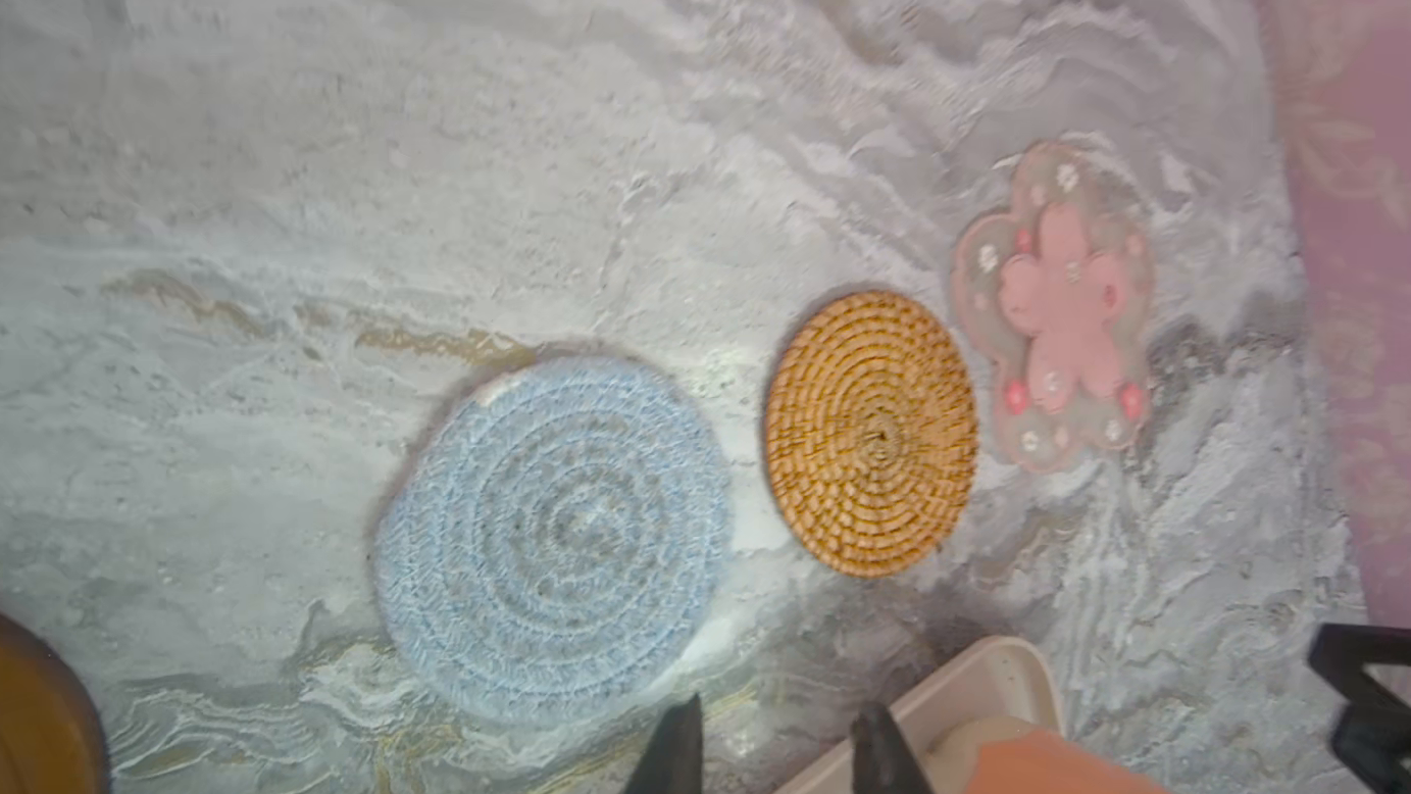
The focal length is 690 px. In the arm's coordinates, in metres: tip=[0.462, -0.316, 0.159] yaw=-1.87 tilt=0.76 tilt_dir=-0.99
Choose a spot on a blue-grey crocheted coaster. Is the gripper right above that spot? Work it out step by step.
Blue-grey crocheted coaster: at (558, 520)
Where the gripper would land: (538, 561)
Offset right in the picture: about 0.006 m
Offset up in the picture: about 0.011 m
Picture right, in the arm's axes = (cos(yaw), sin(yaw)) = (cos(-1.87), sin(-1.87)) = (-0.295, -0.956)
Picture up, in the arm's axes = (-sin(yaw), cos(yaw)) = (0.956, -0.295)
Move = offset right * picture right + offset up * picture up = 0.006 * (-0.295, -0.956) + 0.011 * (0.956, -0.295) = (0.009, -0.009) m
New position = tip + move = (0.462, -0.316) + (0.009, -0.009) = (0.471, -0.325) m
Distance to move = sqrt(0.009^2 + (-0.009)^2) = 0.013 m
Lined up (within 0.02 m)? 0.013 < 0.02, so yes
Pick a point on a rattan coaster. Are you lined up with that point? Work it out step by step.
Rattan coaster: at (871, 410)
Where the gripper would land: (538, 561)
Offset right in the picture: about 0.128 m
Offset up in the picture: about 0.043 m
Picture right, in the arm's axes = (cos(yaw), sin(yaw)) = (cos(-1.87), sin(-1.87)) = (-0.295, -0.956)
Picture up, in the arm's axes = (-sin(yaw), cos(yaw)) = (0.956, -0.295)
Move = offset right * picture right + offset up * picture up = 0.128 * (-0.295, -0.956) + 0.043 * (0.956, -0.295) = (0.003, -0.135) m
New position = tip + move = (0.462, -0.316) + (0.003, -0.135) = (0.465, -0.451) m
Distance to move = sqrt(0.003^2 + (-0.135)^2) = 0.135 m
Lined up (within 0.02 m)? 0.135 >= 0.02, so no
